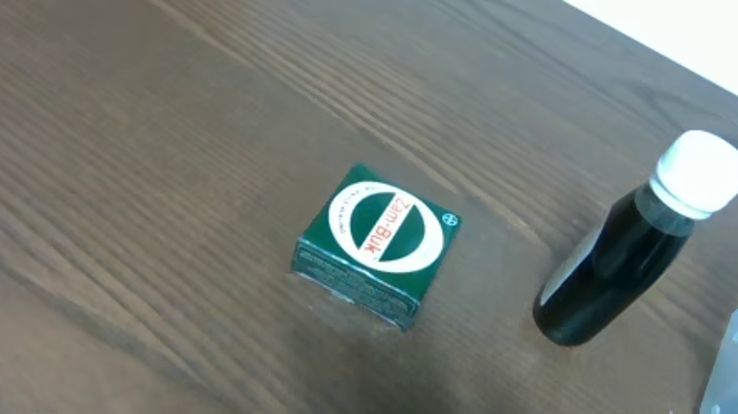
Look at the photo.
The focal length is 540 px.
Question: If the white cap at 702,174 and the small green box at 376,241 were each packed in a box cut exactly to size, which box would the white cap at 702,174 go into, the smaller box or the bigger box? Answer in JSON.
Answer: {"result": "the smaller box"}

Question: Which would you need a bigger bag to carry, the white cap at 702,174 or the small green box at 376,241? Answer in JSON.
Answer: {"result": "the small green box"}

